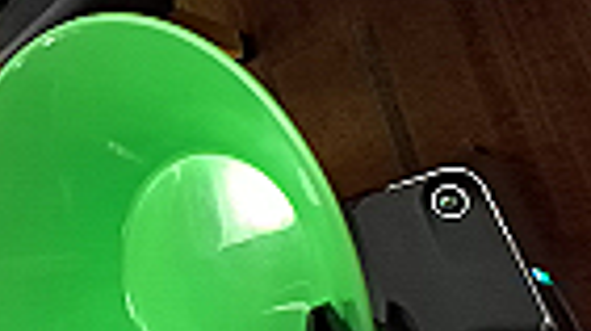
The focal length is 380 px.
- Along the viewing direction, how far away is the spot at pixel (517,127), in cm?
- 79.8 cm
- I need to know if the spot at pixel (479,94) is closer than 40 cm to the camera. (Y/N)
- N
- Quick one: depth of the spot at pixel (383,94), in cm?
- 93.9 cm
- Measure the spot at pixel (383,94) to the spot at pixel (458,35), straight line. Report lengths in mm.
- 207 mm
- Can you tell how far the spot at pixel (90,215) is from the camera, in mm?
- 189 mm
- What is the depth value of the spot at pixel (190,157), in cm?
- 18.8 cm
